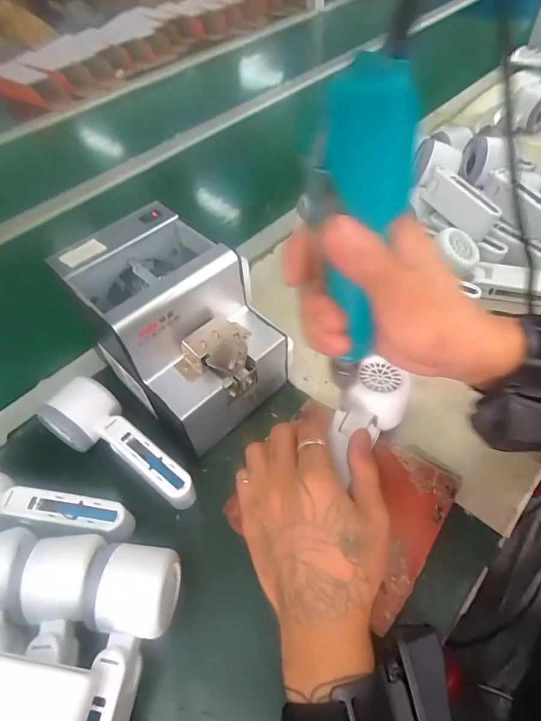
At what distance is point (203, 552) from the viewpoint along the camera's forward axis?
35.6cm

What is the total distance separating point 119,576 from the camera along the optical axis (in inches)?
11.54

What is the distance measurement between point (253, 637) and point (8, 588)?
185 millimetres

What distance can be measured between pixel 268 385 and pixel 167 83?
1.074 metres

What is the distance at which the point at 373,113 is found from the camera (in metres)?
0.167

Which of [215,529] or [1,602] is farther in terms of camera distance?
[215,529]

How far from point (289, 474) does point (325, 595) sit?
0.248 feet

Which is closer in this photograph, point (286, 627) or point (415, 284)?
point (415, 284)

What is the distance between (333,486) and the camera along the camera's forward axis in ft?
0.894

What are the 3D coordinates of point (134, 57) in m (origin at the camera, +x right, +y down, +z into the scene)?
(-0.345, -0.771, 1.053)

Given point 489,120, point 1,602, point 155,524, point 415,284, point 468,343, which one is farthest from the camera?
point 489,120

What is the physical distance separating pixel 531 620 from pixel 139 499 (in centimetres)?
39.9

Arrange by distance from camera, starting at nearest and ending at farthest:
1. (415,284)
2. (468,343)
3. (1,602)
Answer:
(415,284)
(468,343)
(1,602)

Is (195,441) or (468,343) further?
(195,441)

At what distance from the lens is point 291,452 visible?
0.988 ft

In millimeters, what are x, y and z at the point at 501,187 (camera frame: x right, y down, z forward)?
(272, -204, 488)

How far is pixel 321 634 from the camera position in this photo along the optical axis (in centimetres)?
24.2

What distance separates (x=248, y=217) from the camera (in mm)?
1082

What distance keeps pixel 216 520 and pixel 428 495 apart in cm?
18.3

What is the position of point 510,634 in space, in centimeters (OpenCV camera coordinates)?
(24.0, 27.4, 41.4)

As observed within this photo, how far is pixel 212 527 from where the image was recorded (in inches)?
14.48

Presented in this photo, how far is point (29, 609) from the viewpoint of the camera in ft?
0.934

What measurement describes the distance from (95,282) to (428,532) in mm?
342
